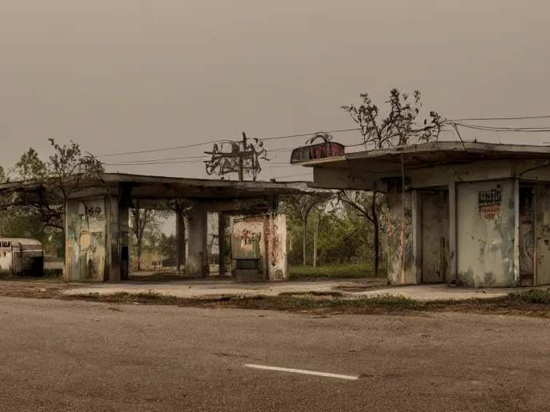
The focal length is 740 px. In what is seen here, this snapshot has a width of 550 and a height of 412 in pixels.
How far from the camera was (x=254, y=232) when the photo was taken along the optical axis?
2828 centimetres

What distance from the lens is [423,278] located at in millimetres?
23339

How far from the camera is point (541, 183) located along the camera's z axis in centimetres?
2047

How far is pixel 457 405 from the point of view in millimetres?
5816

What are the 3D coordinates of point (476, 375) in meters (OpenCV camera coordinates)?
(1.95, 1.64, 7.07)

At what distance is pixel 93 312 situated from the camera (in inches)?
573

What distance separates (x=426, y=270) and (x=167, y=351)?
15.6m

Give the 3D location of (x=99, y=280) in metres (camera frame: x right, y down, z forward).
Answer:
(-6.73, 2.86, 28.40)

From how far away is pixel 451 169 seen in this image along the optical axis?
21.3 m

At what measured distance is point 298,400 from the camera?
240 inches

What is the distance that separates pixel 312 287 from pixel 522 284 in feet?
19.9

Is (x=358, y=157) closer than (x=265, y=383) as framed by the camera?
No

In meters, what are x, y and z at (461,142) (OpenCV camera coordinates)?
(4.76, -1.61, 18.65)

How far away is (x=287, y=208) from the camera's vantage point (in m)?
51.1

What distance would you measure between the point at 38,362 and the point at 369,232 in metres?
39.3

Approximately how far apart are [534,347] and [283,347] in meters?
3.08

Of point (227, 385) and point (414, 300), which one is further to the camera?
point (414, 300)

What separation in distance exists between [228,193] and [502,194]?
15.2 metres

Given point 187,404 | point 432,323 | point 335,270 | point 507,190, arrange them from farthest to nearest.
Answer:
point 335,270 → point 507,190 → point 432,323 → point 187,404

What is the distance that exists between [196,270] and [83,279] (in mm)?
6529

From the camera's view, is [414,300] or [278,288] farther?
[278,288]

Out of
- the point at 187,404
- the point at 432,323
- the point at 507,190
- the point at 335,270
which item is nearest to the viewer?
the point at 187,404

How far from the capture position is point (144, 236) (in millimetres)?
71976
